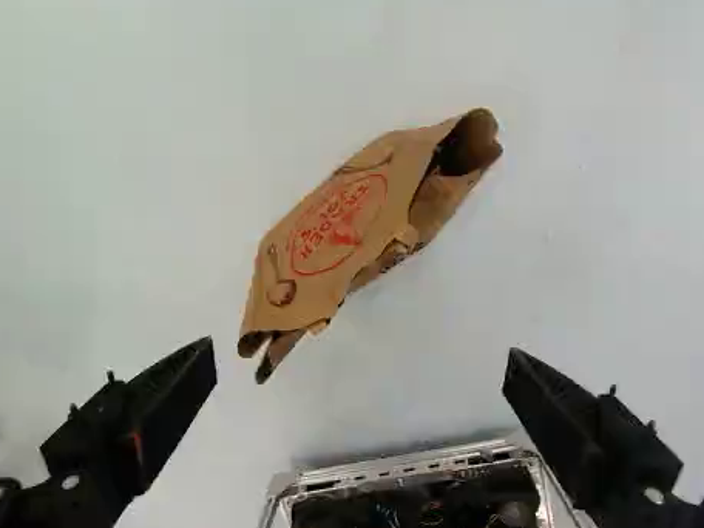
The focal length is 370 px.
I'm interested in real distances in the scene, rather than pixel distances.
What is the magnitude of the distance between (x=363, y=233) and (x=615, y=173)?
51.4 cm

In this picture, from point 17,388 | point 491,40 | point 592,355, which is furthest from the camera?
point 17,388

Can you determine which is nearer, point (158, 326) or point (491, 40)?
point (491, 40)

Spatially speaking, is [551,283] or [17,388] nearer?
[551,283]

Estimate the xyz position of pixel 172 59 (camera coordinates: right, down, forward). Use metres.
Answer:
(-0.322, -0.365, 0.666)

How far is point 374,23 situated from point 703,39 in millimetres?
548

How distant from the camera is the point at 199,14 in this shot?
0.647 m

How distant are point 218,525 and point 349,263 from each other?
2.743 feet

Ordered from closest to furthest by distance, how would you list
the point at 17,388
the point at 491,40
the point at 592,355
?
1. the point at 491,40
2. the point at 592,355
3. the point at 17,388

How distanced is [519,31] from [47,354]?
1138mm

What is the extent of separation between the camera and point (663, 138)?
0.627 metres

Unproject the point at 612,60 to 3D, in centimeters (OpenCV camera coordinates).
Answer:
(43.5, -34.0, 61.0)

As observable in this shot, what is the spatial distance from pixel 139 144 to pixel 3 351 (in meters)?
0.582

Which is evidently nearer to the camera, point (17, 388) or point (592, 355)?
point (592, 355)

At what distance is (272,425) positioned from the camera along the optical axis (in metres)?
0.804

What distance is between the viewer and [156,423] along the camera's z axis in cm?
13.6

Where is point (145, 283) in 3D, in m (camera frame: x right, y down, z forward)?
(-0.424, 0.039, 0.762)

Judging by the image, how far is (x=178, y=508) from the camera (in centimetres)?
87.3

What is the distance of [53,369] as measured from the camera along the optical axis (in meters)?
0.824

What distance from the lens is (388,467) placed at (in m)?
0.730

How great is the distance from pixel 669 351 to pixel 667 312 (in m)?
0.081

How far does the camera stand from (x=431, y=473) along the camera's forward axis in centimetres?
70.3

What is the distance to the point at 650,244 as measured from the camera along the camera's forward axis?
0.665 metres
